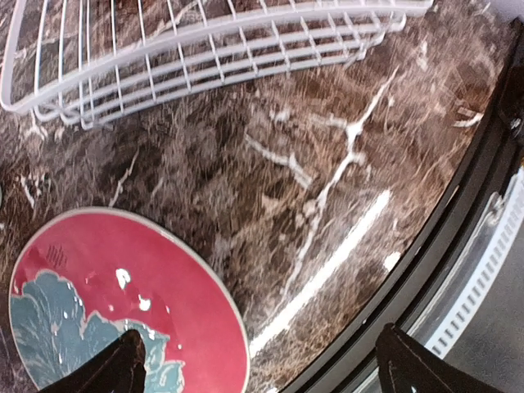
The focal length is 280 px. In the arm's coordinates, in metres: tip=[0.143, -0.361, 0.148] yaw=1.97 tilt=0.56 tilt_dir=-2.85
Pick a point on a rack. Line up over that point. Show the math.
Rack: pixel (113, 59)
Going straight down, the gripper lands at: (250, 285)
Gap right in the picture ≈ -0.073 m
Gap up in the picture ≈ 0.130 m
Picture right, in the arm's axes = (cos(yaw), sin(yaw)) = (cos(1.97), sin(1.97)) = (-0.389, 0.921)
Picture up, in the arm's axes = (-sin(yaw), cos(yaw)) = (-0.921, -0.389)
Move = gap right × picture right + gap up × picture up = -0.073 × (-0.389, 0.921) + 0.130 × (-0.921, -0.389) = (-0.091, -0.118) m
Goal = tip + move = (0.143, -0.361) + (-0.091, -0.118) = (0.052, -0.479) m
Distance to move = √((-0.091)² + (-0.118)²) = 0.149 m
Already lined up (within 0.02 m)? 0.149 ≥ 0.02, so no
